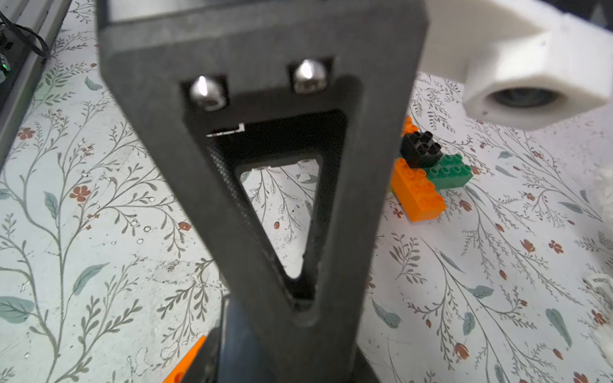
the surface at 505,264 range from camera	35 centimeters
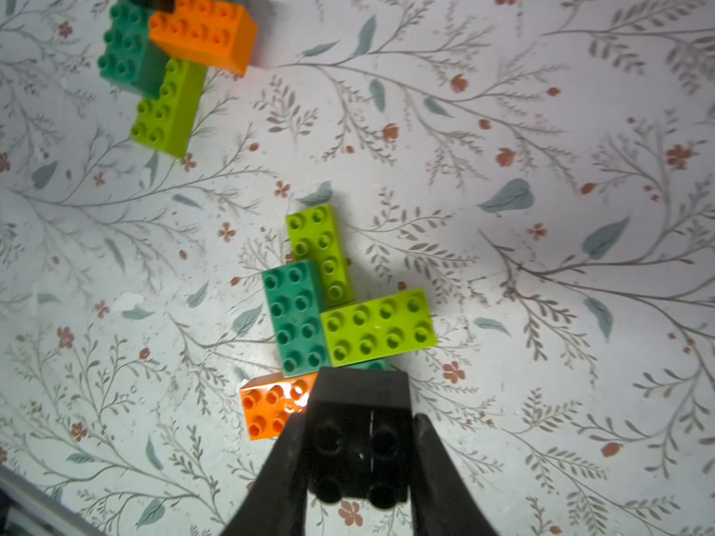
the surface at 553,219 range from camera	19 centimeters
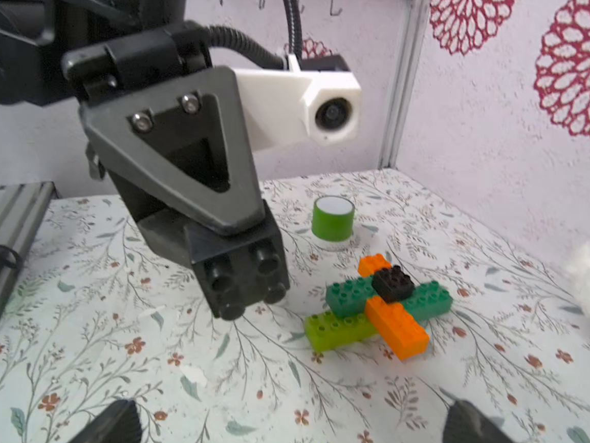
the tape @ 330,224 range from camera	50 centimeters
